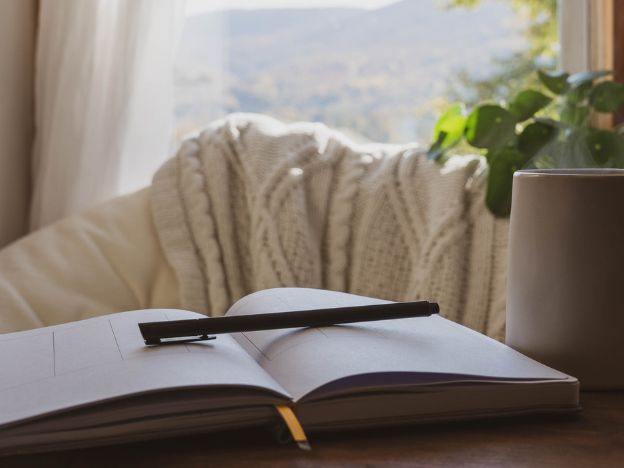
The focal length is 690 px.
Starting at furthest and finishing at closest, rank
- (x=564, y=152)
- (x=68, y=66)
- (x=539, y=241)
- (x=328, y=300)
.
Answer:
(x=68, y=66), (x=564, y=152), (x=328, y=300), (x=539, y=241)

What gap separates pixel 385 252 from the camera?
1251mm

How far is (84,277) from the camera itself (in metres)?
1.28

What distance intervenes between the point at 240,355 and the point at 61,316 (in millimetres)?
888

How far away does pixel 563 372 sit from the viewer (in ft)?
1.54

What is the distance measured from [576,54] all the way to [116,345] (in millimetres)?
1447

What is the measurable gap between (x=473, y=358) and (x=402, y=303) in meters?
0.07

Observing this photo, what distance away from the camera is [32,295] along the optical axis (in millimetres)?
1235

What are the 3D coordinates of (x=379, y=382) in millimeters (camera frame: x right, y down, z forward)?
(38, 84, 390)

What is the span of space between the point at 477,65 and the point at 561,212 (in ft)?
4.44

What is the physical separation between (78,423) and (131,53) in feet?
4.33

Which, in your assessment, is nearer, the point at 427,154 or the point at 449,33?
the point at 427,154

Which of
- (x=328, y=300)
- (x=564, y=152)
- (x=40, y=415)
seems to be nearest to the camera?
(x=40, y=415)

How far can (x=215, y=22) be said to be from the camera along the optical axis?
5.64 ft

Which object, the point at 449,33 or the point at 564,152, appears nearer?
the point at 564,152

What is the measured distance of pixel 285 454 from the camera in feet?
1.22

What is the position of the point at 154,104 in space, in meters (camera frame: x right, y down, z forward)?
(-0.35, -0.29, 1.61)

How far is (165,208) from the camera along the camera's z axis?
132 centimetres

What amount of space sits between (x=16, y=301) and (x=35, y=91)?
1.95ft

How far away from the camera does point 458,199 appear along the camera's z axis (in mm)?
1197

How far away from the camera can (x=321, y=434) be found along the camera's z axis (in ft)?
1.29

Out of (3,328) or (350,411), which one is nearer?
(350,411)

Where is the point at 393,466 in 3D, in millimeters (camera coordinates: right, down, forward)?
(42, 119, 352)
